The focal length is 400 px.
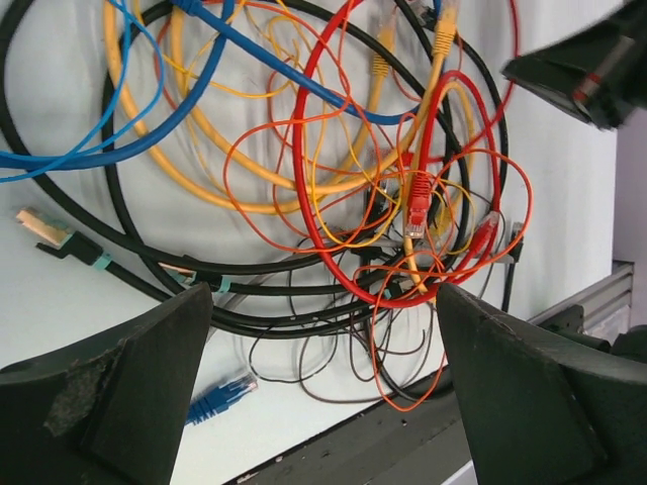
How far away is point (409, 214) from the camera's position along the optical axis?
10.56 inches

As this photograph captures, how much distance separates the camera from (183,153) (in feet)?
0.718

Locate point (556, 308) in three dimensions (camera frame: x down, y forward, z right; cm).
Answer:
(8.3, 51.4, 30.1)

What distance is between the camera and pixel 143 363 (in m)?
0.094

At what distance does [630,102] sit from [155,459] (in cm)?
36.7

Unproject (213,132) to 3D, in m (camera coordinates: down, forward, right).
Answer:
(-0.061, 0.215, -0.062)

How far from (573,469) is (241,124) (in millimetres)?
223

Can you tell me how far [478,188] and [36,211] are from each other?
35.5 centimetres

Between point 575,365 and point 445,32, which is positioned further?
point 445,32

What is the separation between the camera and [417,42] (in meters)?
0.317

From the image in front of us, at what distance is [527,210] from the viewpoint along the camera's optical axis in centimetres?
44.7

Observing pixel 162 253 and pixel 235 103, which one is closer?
pixel 162 253

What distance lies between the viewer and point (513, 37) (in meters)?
0.398

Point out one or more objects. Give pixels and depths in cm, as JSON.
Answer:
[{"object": "blue plug", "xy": [222, 395], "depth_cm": 24.2}]

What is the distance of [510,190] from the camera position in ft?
1.390

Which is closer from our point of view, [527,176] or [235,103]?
[235,103]

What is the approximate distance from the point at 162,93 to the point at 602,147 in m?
0.588

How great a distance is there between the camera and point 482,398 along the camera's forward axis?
0.348 ft
